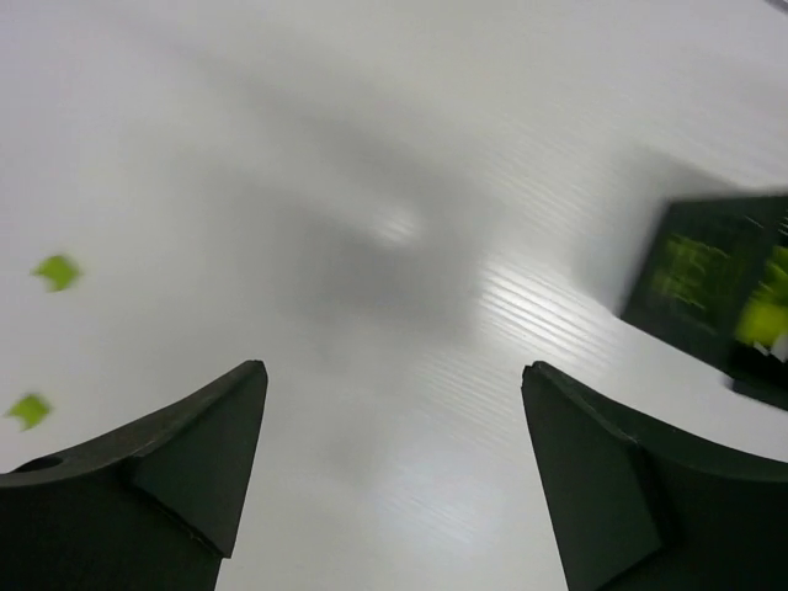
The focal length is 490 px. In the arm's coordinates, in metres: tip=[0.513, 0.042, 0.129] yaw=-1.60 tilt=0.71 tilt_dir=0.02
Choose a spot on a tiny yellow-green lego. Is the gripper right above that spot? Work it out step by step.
Tiny yellow-green lego: pixel (31, 409)
Spot straight below the gripper: (406, 302)
Gap right in the image ≈ -0.244 m
Gap up in the image ≈ -0.071 m
Image right, in the arm's axes = (cos(yaw), sin(yaw)) = (cos(-1.60), sin(-1.60)) = (-0.029, -1.000)
Image up, in the arm's axes = (-sin(yaw), cos(yaw)) = (1.000, -0.029)
Move = gap right × image right + gap up × image up = -0.244 × (-0.029, -1.000) + (-0.071) × (1.000, -0.029) = (-0.064, 0.246) m
Target = tip + move = (0.513, 0.042) + (-0.064, 0.246) = (0.449, 0.288) m
Distance to move = √((-0.064)² + 0.246²) = 0.254 m
Lined up (within 0.02 m)? 0.254 ≥ 0.02, so no
